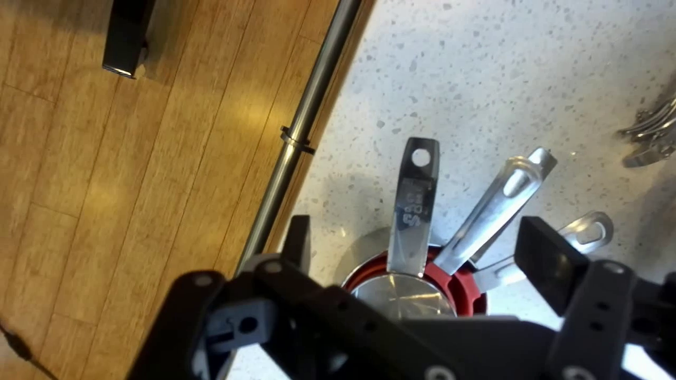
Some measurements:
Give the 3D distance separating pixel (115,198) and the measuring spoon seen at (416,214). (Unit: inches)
Looks like 48.6 inches.
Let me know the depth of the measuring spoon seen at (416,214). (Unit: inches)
6.6 inches, roughly.
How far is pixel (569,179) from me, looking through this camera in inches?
Maybe 9.7 inches.
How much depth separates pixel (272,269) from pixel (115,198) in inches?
41.7 inches more distance.
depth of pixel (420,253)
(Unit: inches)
6.9 inches or so.
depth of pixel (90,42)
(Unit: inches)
Somewhere near 42.3 inches.
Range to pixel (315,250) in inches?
The depth is 9.7 inches.
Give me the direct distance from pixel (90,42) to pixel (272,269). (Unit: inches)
Best guess: 49.3 inches.
